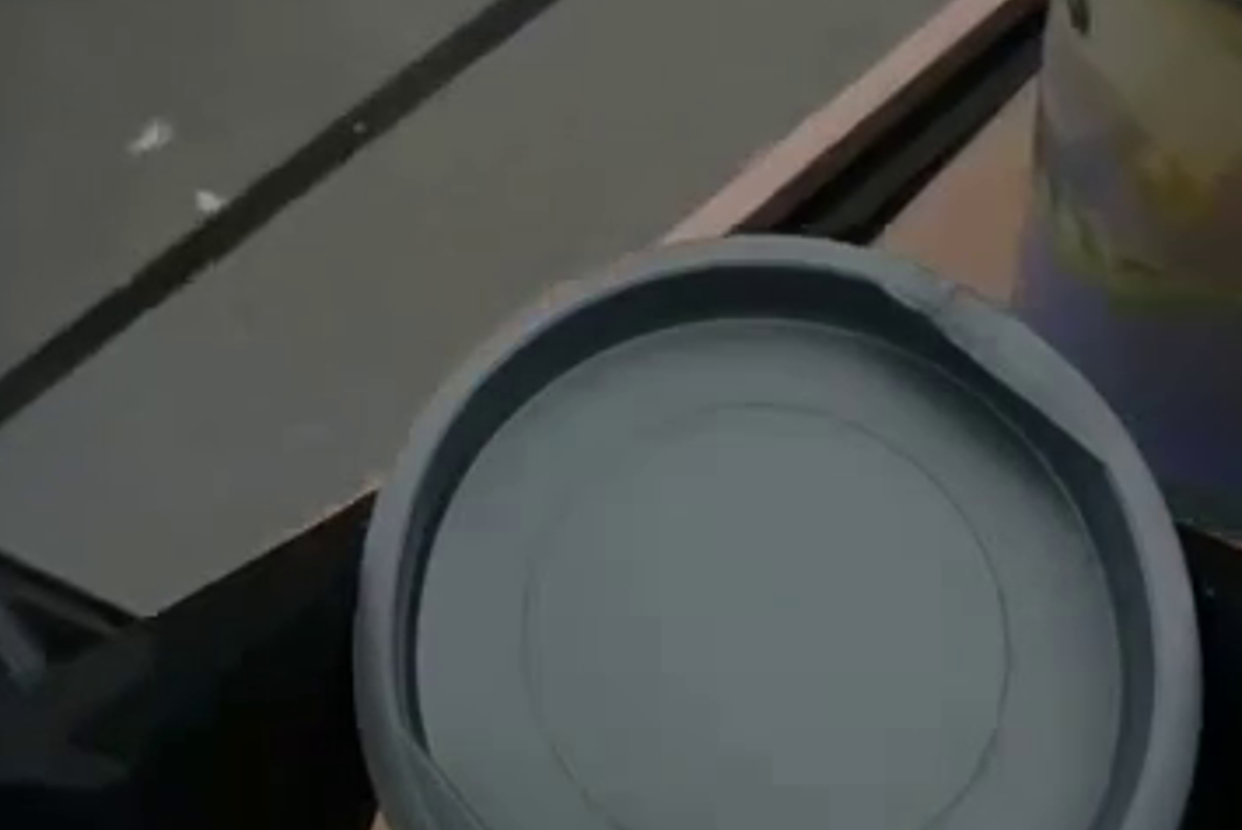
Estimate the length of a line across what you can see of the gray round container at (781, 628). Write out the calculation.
Physical span: about 6.2 cm
Opposite edges: (361, 612), (1190, 604)
Span in pixels = sqrt((1190 - 361)^2 + (612 - 604)^2) = 829 px
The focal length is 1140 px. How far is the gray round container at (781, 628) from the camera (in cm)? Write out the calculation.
Depth = focal length * physical span / span in pixels = 1140 * 6.2 / 829 = 8.5 cm
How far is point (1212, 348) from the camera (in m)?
0.126
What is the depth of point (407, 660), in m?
0.087
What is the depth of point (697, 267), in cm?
9.6
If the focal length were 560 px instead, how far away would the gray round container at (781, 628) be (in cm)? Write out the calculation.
Depth = focal length * physical span / span in pixels = 560 * 6.2 / 829 = 4.2 cm
